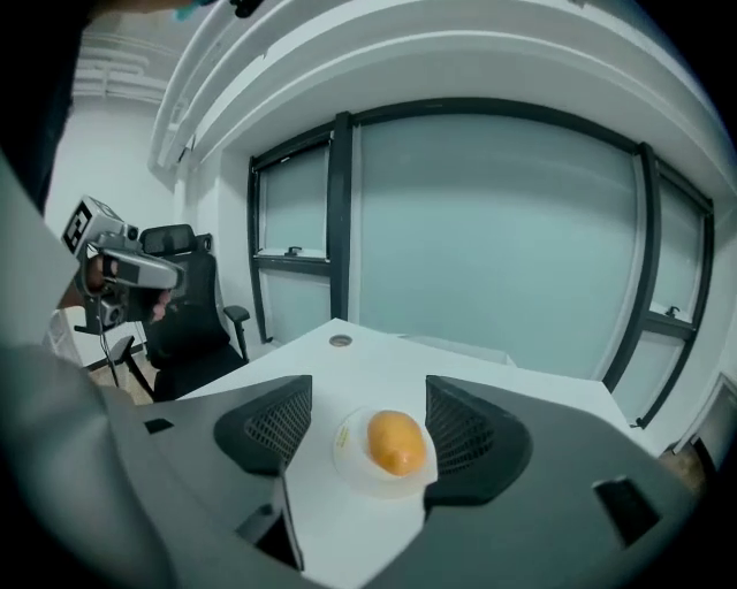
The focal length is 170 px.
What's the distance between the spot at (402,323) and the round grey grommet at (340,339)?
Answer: 56.2cm.
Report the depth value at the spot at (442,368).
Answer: 39.9cm.
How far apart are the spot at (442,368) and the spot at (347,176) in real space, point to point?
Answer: 98.3cm.
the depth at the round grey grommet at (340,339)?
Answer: 51.4cm.
